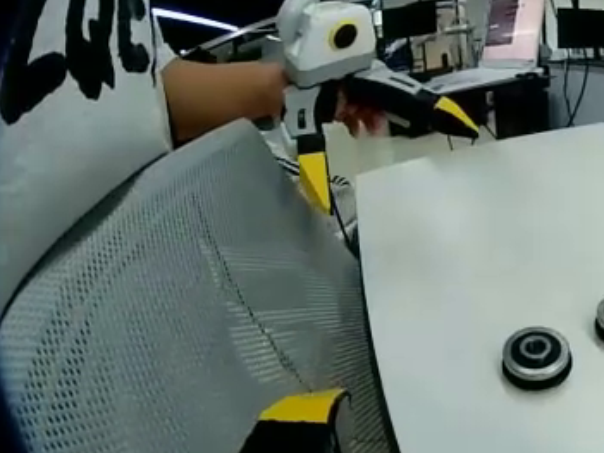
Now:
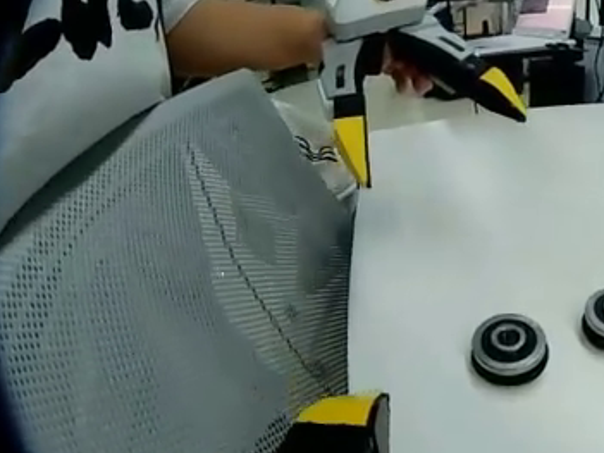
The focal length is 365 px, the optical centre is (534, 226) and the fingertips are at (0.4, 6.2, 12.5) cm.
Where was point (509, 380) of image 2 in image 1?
[538, 385]
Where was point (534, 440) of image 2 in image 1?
[565, 440]
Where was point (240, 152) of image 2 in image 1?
[247, 200]
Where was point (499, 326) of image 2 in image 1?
[526, 338]
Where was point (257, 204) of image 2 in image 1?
[269, 250]
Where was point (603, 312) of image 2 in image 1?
out of view
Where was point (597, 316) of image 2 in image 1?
out of view
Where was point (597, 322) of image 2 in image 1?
out of view
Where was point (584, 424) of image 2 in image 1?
out of view
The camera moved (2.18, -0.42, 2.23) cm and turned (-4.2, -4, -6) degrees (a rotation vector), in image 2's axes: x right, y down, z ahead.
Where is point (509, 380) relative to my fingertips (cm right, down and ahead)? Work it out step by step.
Match in image 1: (538, 385)
Lens distortion: small
Corrected for the turn = (538, 385) rotated by (4.2, 4, 6) degrees = (548, 355)
Disparity in x = 548 - 509 = 39 px
Pixels from centre = 548 - 534 = 14 px
Depth = (focal length × move right - pixels from centre × move ahead) / disparity = (365 × 2.18 - 14 × 2.23) / 39 = (795.7 - 31.22) / 39 = 764.48 / 39 = 19.6 cm
Right of the camera ≈ -1.4 cm
Down from the camera ≈ 8.8 cm
From the fingertips = (right, down, depth) - fingertips = (-1.4, 8.8, 19.6) - (0.4, 6.2, 12.5) = (-1.8, 2.6, 7.1) cm
Would the fingertips close on that exact spot? no
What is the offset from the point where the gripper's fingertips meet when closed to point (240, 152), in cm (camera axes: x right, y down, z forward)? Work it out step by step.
Match in image 1: (247, 200)
Lens distortion: too large to triangulate
Estimated depth ≈ 20.2 cm
Right of the camera ≈ -21.9 cm
Down from the camera ≈ -5.5 cm
From the fingertips = (right, down, depth) - fingertips = (-21.9, -5.5, 20.2) - (0.4, 6.2, 12.5) = (-22.3, -11.7, 7.7) cm
Would the fingertips close on that exact spot? no
